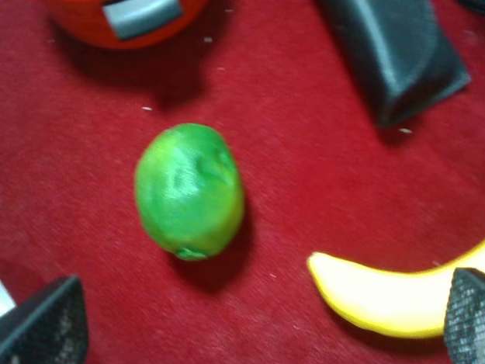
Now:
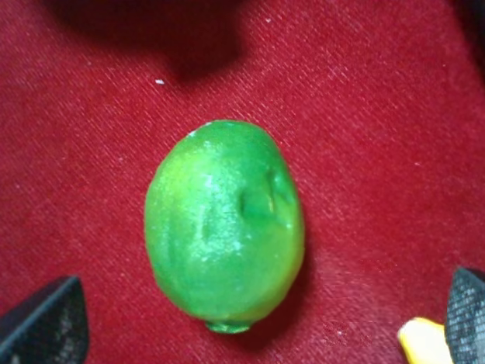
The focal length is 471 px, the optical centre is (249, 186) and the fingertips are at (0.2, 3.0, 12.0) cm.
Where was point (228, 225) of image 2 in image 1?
[189, 177]
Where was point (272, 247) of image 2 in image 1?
[219, 194]
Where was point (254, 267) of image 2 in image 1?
[206, 205]
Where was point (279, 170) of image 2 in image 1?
[223, 150]
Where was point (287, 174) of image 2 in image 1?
[230, 155]
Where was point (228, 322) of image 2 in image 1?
[190, 247]
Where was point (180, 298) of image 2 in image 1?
[158, 229]
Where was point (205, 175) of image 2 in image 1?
[175, 148]
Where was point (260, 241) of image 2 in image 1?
[211, 189]
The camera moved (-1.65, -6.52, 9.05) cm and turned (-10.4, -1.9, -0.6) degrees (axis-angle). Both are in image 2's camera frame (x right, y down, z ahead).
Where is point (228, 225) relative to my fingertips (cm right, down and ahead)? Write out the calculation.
In image 1: (189, 177)
Lens distortion: small
With the camera's turn undone = (189, 177) rotated by (10.4, 1.9, 0.6) degrees = (204, 90)
Parallax in y = 90 − 225 = -135 px
Pixels from centre = 90 − 186 = -96 px
Depth = (focal length × move down − pixels from centre × move ahead) / parallax = (471 × (-6.52) − (-96) × 9.05) / (-135) = (-3070.92 − (-868.8)) / (-135) = -2202.12 / (-135) = 16.3 cm
Right of the camera = (x − centre x) × depth / focal length = (228 − 249) × 16.3 / 471 = -0.7 cm
Down from the camera = (y − centre y) × depth / focal length = (225 − 186) × 16.3 / 471 = 1.3 cm
Offset = (right, down, depth) − fingertips = (-0.7, 1.3, 16.3) − (0.2, 3.0, 12.0) = (-0.9, -1.7, 4.3) cm
Between the fingers? no
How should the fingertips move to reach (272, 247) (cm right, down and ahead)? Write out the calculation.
In image 1: (219, 194)
Lens distortion: small
With the camera's turn undone = (219, 194) rotated by (10.4, 1.9, 0.6) degrees = (235, 108)
Parallax in y = 108 − 247 = -139 px
Pixels from centre = 108 − 186 = -78 px
Depth = (focal length × move down − pixels from centre × move ahead) / parallax = (471 × (-6.52) − (-78) × 9.05) / (-139) = (-3070.92 − (-705.9)) / (-139) = -2365.02 / (-139) = 17.0 cm
Right of the camera = (x − centre x) × depth / focal length = (272 − 249) × 17.0 / 471 = 0.8 cm
Down from the camera = (y − centre y) × depth / focal length = (247 − 186) × 17.0 / 471 = 2.2 cm
Offset = (right, down, depth) − fingertips = (0.8, 2.2, 17.0) − (0.2, 3.0, 12.0) = (0.6, -0.8, 5.0) cm
Between the fingers? no
